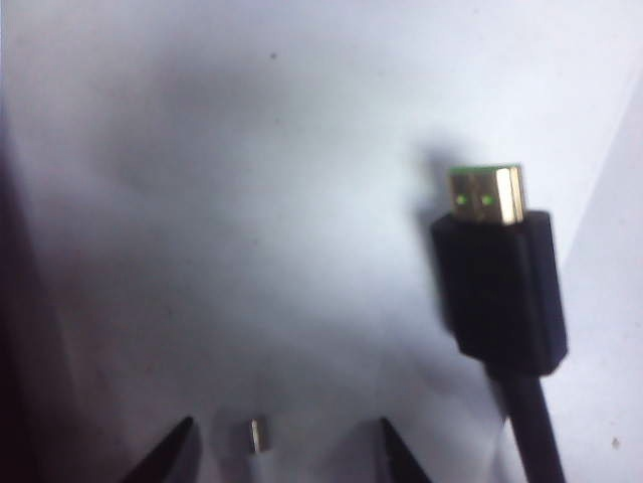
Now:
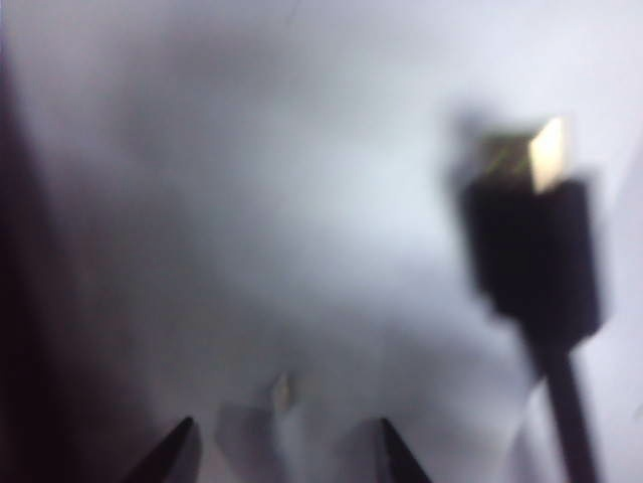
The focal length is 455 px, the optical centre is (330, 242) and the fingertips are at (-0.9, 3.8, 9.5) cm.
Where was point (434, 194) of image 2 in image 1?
[407, 227]
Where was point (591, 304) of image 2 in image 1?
[547, 343]
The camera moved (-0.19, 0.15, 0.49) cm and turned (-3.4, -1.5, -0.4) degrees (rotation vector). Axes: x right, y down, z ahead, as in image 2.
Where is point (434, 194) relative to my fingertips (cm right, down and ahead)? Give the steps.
In image 1: (407, 227)
Lens distortion: small
Corrected for the turn = (407, 227) rotated by (3.4, 1.5, 0.4) degrees = (420, 200)
Disparity in x = 420 − 434 = -14 px
Pixels from centre = 420 − 330 = 90 px
Depth = (focal length × move right − pixels from centre × move ahead) ÷ disparity = (455 × (-0.19) − 90 × 0.49) ÷ (-14) = (-86.45 − 44.1) ÷ (-14) = -130.55 ÷ (-14) = 9.3 cm
Right of the camera = (x − centre x) × depth ÷ focal length = (434 − 330) × 9.3 ÷ 455 = 2.1 cm
Down from the camera = (y − centre y) × depth ÷ focal length = (194 − 242) × 9.3 ÷ 455 = -1.0 cm
Offset = (right, down, depth) − fingertips = (2.1, -1.0, 9.3) − (-0.9, 3.8, 9.5) = (3.0, -4.8, -0.2) cm
Between the fingers? no
